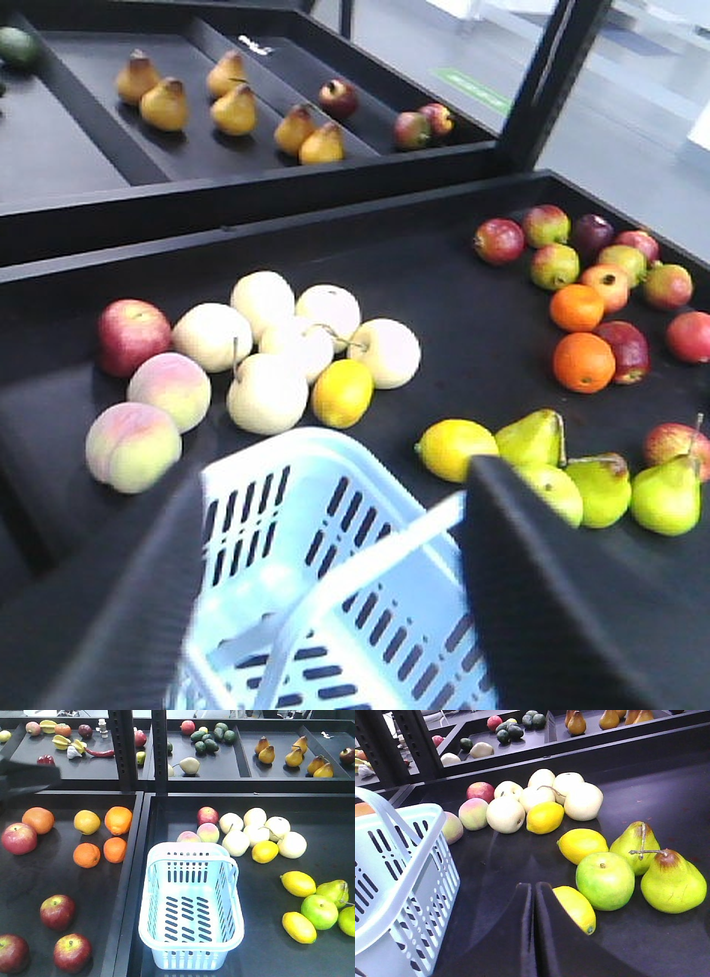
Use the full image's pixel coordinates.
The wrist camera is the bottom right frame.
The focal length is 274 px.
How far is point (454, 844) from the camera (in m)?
0.632
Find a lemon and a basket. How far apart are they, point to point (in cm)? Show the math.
Lemon: pixel (577, 909), depth ≈ 34.9 cm
Basket: pixel (416, 860), depth ≈ 32.6 cm
Difference in the image plane ≈ 20.4 cm
Depth difference = 34.9 − 32.6 = 2.3 cm
Distance = √(difference in the image plane² + depth difference²) = √(20.4² + 2.3²) = 20.5 cm
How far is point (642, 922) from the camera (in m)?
0.370
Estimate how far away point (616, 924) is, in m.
0.375
